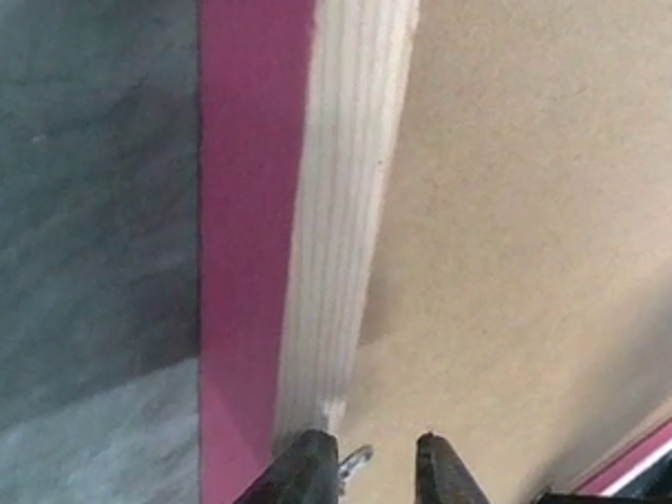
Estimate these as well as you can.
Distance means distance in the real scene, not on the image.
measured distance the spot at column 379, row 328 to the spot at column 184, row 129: 0.069 metres
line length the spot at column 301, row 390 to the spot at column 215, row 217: 0.030 metres
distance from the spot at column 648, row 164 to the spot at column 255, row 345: 0.114 metres
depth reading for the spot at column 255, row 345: 0.138 metres
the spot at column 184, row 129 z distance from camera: 0.120 metres
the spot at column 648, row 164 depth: 0.211 metres
